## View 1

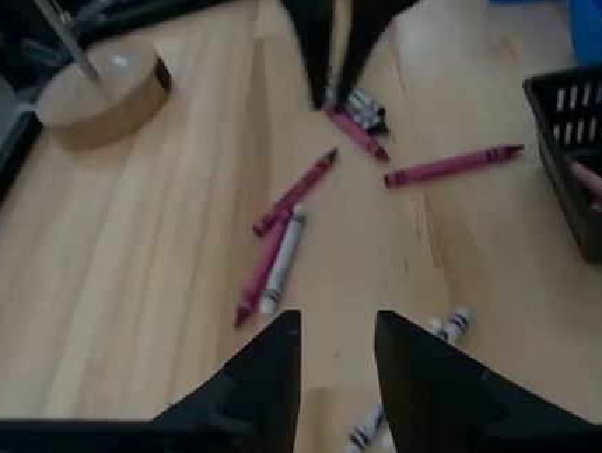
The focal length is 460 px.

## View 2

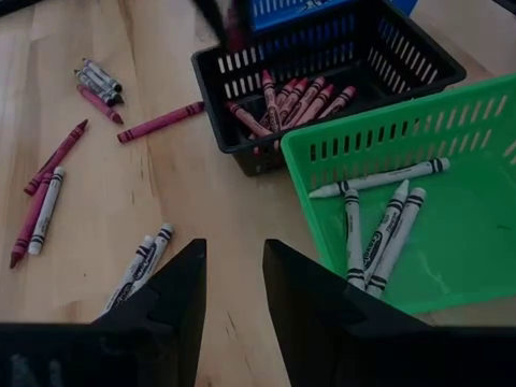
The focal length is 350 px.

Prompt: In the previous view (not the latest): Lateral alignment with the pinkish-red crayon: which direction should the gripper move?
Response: right

